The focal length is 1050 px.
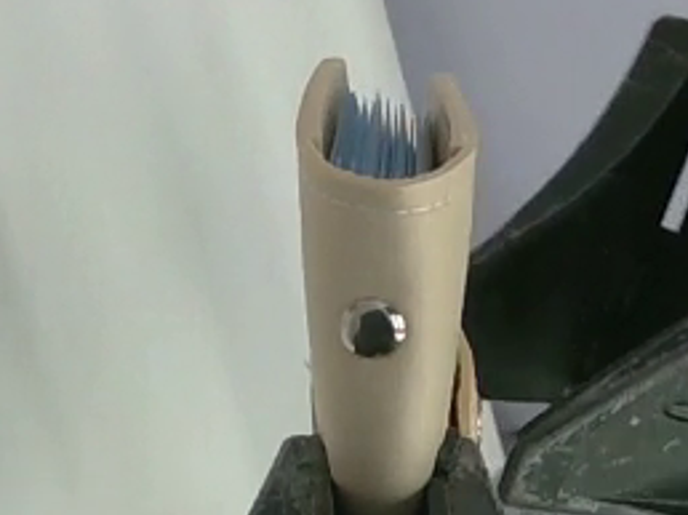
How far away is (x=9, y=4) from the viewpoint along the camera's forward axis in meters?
0.39

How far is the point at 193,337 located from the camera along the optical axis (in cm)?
45.1

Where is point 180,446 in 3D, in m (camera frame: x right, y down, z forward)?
(-0.067, 0.078, 0.426)

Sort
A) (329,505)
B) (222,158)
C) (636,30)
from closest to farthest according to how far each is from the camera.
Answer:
1. (329,505)
2. (222,158)
3. (636,30)

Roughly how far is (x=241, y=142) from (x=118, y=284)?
0.436ft

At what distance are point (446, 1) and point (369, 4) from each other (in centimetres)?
10.3

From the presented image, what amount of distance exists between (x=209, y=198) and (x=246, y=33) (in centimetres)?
11.2

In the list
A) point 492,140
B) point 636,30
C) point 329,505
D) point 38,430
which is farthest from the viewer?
point 492,140

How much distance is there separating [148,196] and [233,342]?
80mm

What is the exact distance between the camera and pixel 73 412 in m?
0.37

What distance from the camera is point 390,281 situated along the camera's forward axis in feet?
0.34

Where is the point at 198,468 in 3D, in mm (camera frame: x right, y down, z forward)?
(-60, 88, 432)

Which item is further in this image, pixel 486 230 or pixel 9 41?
pixel 486 230

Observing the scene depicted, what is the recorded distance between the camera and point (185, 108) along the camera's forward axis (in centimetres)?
48.3

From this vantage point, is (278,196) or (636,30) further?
(636,30)

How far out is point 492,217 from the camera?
81.6cm

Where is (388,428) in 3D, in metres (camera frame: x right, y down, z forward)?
(0.005, 0.019, 0.112)

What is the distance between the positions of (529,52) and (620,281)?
554 millimetres

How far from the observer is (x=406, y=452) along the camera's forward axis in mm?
114

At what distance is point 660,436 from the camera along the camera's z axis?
0.637ft

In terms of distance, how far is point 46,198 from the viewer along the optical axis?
38.8 centimetres

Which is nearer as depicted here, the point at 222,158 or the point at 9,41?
the point at 9,41

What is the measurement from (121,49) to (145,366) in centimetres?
13.6
